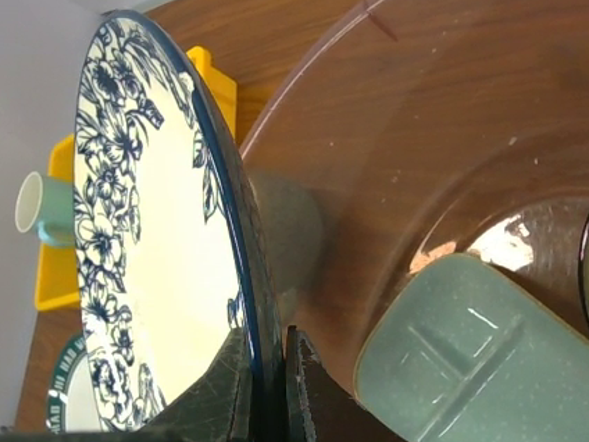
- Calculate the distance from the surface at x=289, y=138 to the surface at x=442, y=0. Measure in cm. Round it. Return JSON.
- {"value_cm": 11}
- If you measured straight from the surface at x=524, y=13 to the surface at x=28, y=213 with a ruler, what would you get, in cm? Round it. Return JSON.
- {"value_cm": 65}
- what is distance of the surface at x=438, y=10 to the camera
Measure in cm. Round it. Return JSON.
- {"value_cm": 28}
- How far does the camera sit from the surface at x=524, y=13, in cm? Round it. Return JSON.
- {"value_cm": 28}
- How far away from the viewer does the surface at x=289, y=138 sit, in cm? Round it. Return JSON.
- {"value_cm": 33}
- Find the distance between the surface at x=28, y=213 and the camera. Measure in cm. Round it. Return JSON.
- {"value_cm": 72}
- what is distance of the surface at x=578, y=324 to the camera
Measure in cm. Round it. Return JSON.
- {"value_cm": 32}
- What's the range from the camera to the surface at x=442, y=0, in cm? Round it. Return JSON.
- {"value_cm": 28}
